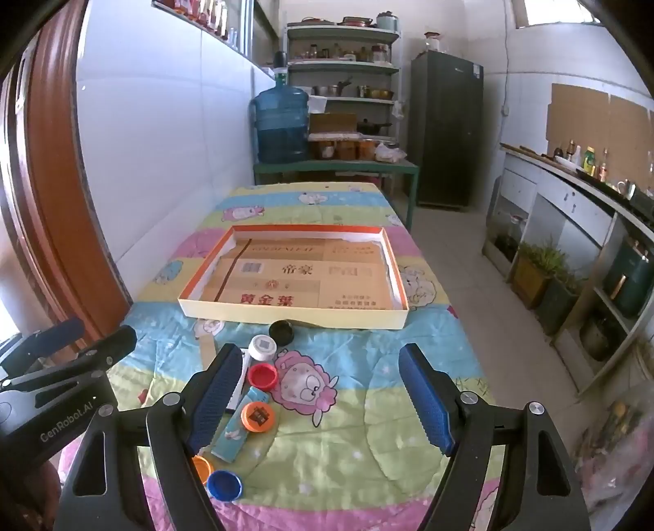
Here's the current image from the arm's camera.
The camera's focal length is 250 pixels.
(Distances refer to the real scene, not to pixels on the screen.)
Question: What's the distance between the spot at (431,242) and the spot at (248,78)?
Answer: 1.46 m

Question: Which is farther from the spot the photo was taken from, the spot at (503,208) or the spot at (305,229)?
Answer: the spot at (503,208)

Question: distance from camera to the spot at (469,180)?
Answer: 1.95 m

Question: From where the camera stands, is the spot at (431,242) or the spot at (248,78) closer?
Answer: the spot at (248,78)

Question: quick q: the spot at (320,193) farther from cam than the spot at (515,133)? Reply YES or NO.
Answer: NO

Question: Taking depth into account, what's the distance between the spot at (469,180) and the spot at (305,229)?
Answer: 2.20 m

